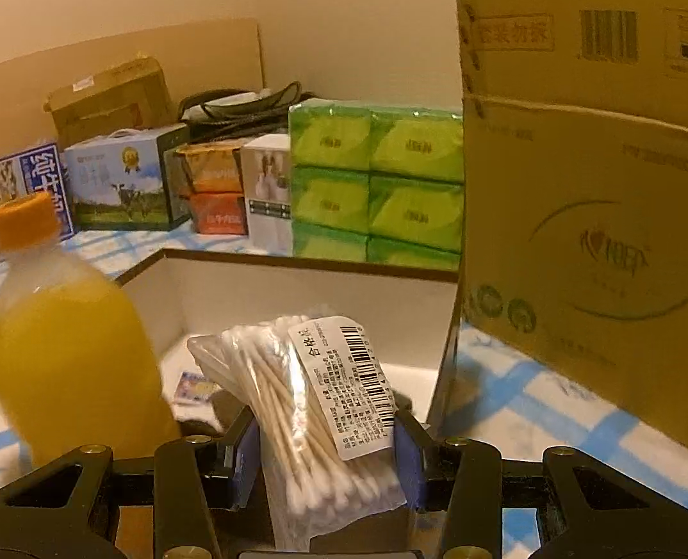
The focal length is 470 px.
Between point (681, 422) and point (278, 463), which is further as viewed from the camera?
point (681, 422)

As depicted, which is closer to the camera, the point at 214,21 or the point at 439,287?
the point at 439,287

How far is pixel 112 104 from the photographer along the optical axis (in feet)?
4.59

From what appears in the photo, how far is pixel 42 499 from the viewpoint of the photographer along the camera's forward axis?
68 millimetres

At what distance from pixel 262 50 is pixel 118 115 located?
74.9 cm

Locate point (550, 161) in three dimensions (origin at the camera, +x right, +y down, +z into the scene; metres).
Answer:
(0.189, -0.110, 0.403)

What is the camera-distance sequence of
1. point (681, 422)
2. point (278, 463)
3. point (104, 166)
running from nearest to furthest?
1. point (278, 463)
2. point (681, 422)
3. point (104, 166)

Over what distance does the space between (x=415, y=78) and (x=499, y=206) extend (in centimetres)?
89.9

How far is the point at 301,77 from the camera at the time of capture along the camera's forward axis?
5.485ft

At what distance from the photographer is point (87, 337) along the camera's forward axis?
18.0 cm

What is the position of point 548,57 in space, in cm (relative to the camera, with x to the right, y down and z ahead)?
(18.2, -19.8, 36.6)

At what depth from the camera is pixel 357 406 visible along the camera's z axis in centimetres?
13.1

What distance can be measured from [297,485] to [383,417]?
3.0 centimetres

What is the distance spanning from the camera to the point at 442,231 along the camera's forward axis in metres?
0.57

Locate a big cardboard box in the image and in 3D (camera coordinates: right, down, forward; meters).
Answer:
(649,247), at (0.253, -0.030, 0.340)

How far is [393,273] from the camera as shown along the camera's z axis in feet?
1.48

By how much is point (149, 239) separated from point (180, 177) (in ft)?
0.45

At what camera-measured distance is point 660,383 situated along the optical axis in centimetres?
35.8
